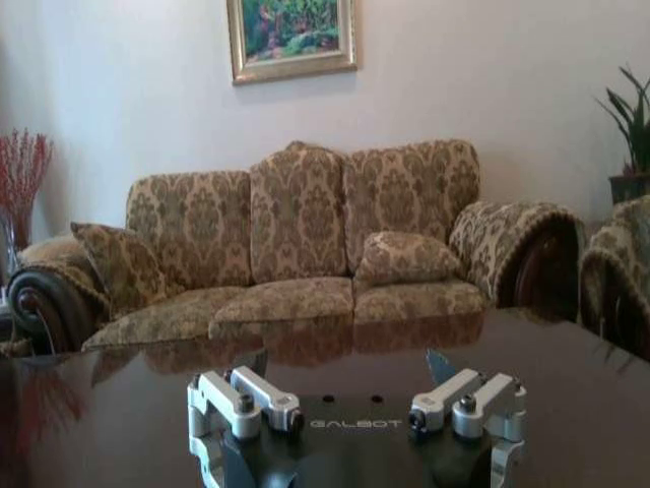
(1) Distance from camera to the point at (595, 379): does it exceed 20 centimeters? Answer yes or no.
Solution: yes
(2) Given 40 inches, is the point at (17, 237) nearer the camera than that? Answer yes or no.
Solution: no
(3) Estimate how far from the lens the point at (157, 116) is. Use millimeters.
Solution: approximately 2157 millimeters
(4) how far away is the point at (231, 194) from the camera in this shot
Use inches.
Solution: approximately 74.0 inches
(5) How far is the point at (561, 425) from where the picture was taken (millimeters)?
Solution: approximately 425 millimeters
